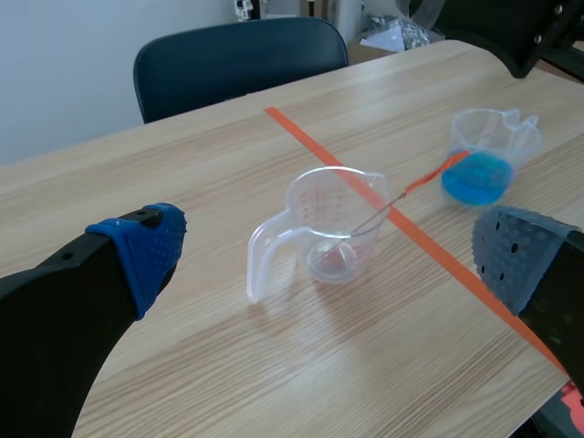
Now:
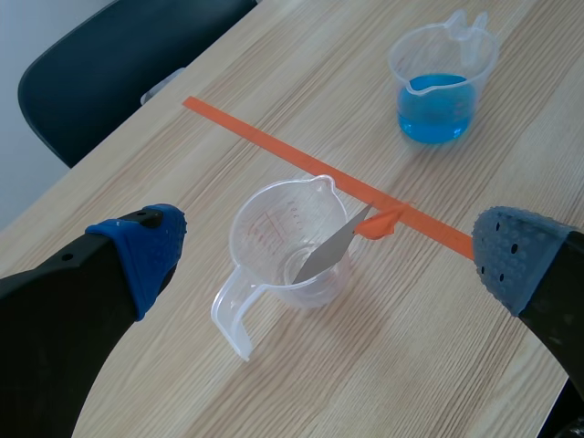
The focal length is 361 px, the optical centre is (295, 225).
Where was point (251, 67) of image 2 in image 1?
[330, 104]
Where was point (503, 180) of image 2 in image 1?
hidden
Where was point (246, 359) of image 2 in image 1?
[254, 303]
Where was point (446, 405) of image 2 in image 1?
[420, 397]
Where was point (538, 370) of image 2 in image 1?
[512, 395]
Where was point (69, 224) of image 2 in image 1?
[135, 159]
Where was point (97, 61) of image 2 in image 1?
[207, 57]
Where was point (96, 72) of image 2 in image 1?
[203, 64]
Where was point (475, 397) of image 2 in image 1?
[448, 399]
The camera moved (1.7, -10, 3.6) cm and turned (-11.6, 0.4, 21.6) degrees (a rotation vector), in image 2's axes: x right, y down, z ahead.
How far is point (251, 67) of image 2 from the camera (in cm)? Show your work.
In image 1: (330, 104)
Lens distortion: small
With the camera's turn undone = (330, 104) rotated by (11.6, -0.4, -21.6) degrees = (265, 13)
Parallax in y = 13 - 67 = -54 px
Pixels from centre = 13 - 225 = -212 px
Depth = (focal length * move down - pixels from centre * move ahead) / parallax = (361 * (-10) - (-212) * 3.6) / (-54) = (-3610 - (-763.2)) / (-54) = -2846.8 / (-54) = 52.7 cm
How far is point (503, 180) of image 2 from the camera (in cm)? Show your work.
In image 1: hidden, so can't triangulate
Depth ~ 34.2 cm
